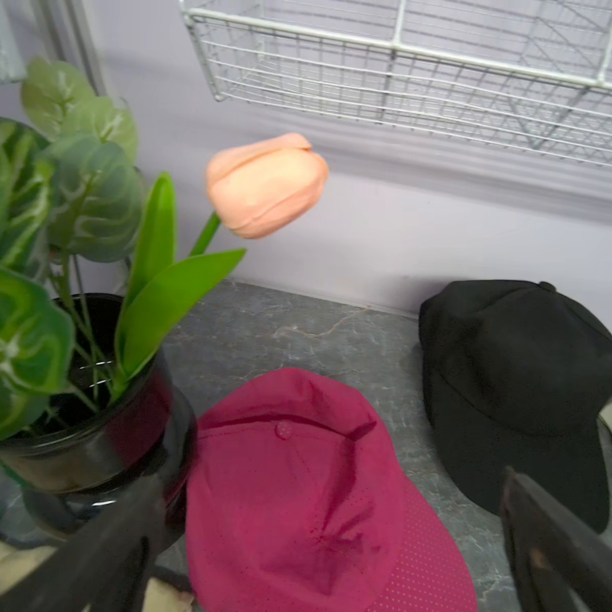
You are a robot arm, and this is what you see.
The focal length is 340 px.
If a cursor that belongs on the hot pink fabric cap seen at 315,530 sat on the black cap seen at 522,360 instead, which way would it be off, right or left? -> right
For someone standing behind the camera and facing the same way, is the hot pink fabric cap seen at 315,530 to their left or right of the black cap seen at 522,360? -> left
